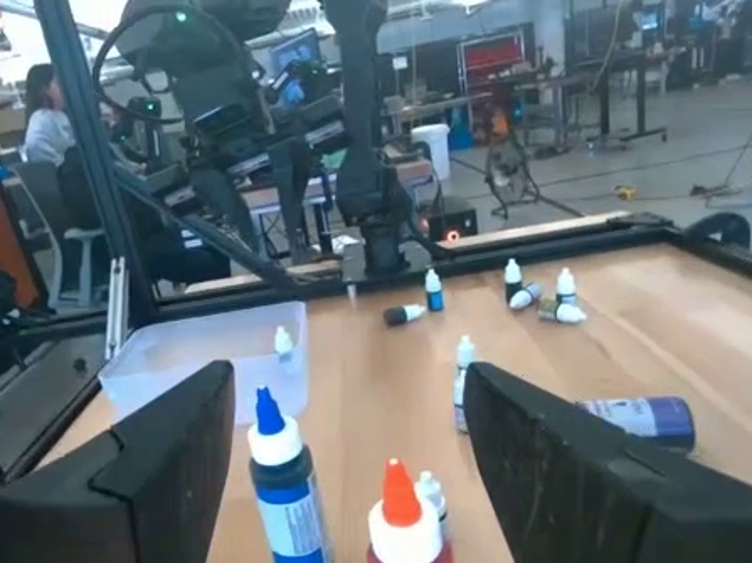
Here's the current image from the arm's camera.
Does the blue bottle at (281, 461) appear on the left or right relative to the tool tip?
left
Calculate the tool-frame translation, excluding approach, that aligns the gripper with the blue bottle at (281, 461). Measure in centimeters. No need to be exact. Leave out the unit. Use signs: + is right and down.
(-2, 12)
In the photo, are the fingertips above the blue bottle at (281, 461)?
yes
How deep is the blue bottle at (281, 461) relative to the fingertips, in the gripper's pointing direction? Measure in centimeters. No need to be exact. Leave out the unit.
14
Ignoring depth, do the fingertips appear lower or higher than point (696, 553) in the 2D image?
higher
